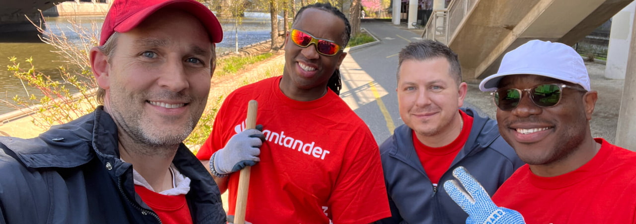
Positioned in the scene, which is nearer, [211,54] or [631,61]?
[211,54]

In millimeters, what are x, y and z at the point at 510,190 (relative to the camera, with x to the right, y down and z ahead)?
(944, 386, 2066)

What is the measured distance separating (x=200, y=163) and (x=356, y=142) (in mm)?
823

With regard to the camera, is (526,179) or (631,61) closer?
(526,179)

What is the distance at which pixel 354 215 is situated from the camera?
2.26m

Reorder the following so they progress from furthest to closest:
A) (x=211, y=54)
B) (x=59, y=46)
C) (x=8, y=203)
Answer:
(x=59, y=46), (x=211, y=54), (x=8, y=203)

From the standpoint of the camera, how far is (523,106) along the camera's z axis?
1.85m

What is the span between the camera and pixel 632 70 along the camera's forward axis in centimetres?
541

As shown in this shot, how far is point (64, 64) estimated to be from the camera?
14586 mm

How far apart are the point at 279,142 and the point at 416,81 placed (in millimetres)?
942

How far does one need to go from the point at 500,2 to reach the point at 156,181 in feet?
28.5

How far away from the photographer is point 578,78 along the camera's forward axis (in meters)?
1.77

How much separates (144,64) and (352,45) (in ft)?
76.7

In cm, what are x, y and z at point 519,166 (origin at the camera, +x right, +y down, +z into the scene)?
(120, 32, 251)

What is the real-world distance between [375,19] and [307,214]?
209ft

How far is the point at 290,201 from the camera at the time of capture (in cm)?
231

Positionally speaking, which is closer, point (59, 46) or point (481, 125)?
point (481, 125)

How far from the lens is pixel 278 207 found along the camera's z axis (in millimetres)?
2309

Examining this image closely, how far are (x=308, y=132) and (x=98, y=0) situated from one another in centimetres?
508

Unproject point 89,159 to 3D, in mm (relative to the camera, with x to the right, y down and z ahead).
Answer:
(-737, 153, 1357)

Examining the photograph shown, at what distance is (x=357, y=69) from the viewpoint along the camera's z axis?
14797mm

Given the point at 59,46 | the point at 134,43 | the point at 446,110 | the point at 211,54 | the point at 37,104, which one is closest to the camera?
the point at 134,43

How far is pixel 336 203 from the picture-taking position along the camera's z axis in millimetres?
2303
